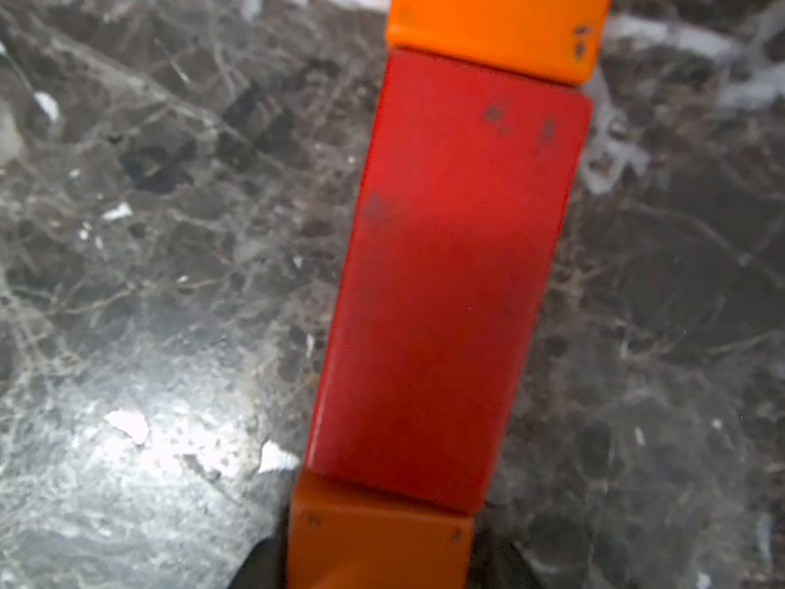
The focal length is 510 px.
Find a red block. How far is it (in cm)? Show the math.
Pixel: (476, 131)
Edges: (389, 491), (494, 70)
Size in the image = √((494 - 389)² + (491 - 70)²) = 434 px
Actual size ≈ 6.0 cm
Distance = focal length × actual size / size in the image = 510 × 6.0 / 434 = 7.1 cm
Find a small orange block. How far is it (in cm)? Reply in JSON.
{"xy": [375, 549], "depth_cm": 8.1}
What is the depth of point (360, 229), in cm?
7.4
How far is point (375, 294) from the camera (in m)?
0.07
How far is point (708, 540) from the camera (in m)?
0.09
